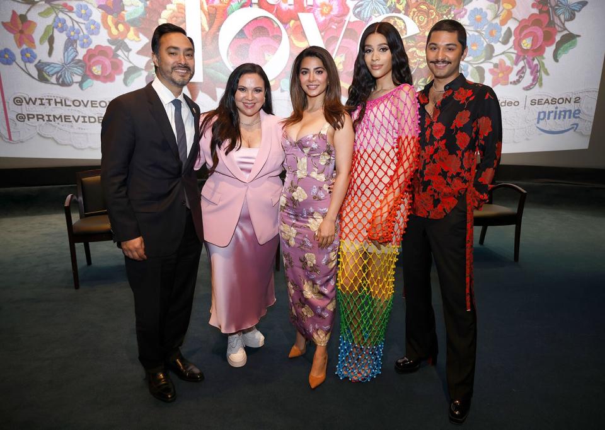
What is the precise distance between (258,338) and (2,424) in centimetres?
130

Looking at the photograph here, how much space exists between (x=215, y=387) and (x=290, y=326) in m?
0.78

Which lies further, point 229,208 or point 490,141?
point 229,208

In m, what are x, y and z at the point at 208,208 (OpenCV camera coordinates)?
(-0.49, -0.03, 2.27)

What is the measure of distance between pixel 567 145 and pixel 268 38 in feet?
14.5

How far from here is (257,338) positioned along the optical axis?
266cm

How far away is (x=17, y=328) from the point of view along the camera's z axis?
9.30 feet

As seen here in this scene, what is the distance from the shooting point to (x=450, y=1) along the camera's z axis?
5.21 m

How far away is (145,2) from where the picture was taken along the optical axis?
15.7 feet

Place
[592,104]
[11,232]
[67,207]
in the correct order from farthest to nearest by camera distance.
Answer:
[592,104], [11,232], [67,207]

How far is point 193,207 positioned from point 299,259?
1.94 ft

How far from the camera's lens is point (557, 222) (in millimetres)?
5508

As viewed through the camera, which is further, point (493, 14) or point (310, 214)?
point (493, 14)

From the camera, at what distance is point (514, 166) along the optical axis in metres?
6.35

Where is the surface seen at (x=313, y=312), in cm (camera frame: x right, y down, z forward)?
(6, 51, 227)

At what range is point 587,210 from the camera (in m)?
6.09

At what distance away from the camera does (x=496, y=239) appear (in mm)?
4848

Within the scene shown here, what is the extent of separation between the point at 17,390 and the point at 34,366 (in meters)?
0.22

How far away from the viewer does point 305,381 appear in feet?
7.61

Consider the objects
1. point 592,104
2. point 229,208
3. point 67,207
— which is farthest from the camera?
point 592,104

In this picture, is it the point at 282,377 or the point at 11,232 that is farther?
the point at 11,232

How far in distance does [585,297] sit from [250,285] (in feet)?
8.78

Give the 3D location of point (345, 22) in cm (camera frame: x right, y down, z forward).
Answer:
(51, -225, 511)
